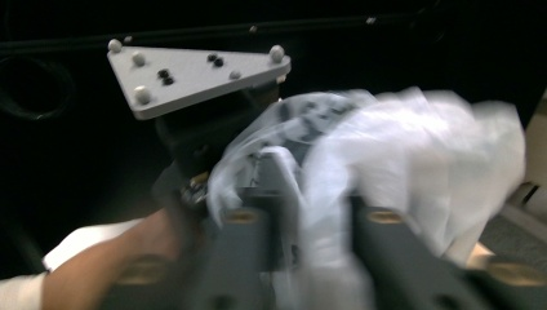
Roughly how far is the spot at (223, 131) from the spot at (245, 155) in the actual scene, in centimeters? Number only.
1.7
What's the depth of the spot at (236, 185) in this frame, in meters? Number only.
0.117
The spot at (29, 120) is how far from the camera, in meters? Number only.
1.121
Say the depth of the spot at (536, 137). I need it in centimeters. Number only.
137.5
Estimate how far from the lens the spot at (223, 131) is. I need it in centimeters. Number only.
12.5
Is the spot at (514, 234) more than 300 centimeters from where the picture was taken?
No.
